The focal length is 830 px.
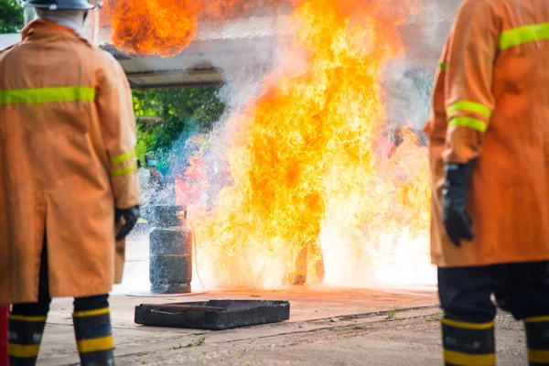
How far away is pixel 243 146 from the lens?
33.7ft

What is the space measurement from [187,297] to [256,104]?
2860 mm

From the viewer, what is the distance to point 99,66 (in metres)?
3.51

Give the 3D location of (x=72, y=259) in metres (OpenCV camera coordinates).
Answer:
(-0.83, 0.31, 3.40)

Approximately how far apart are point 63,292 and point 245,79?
9206 millimetres

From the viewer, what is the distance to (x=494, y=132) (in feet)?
9.86

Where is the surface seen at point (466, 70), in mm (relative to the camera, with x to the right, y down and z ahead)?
(684, -400, 2955)

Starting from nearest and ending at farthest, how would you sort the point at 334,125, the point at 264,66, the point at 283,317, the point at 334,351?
the point at 334,351, the point at 283,317, the point at 334,125, the point at 264,66

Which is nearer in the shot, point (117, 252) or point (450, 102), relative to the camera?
point (450, 102)

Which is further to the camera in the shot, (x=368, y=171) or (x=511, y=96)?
(x=368, y=171)

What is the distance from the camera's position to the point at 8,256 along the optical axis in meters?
3.44

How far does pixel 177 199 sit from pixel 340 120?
3.03m

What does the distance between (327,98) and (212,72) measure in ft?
12.1

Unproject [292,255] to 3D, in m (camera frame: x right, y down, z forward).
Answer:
(0.22, 0.88, 10.03)

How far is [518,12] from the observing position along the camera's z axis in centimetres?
303

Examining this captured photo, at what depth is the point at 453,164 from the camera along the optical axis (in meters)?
2.91

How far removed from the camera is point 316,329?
19.6 feet

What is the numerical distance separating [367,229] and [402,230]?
881 mm

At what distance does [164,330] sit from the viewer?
5969 millimetres

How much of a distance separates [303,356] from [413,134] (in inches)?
355

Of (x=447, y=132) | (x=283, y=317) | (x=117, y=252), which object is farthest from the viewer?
(x=283, y=317)

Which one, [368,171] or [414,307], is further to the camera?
[368,171]

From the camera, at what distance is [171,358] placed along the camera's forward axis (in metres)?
4.77
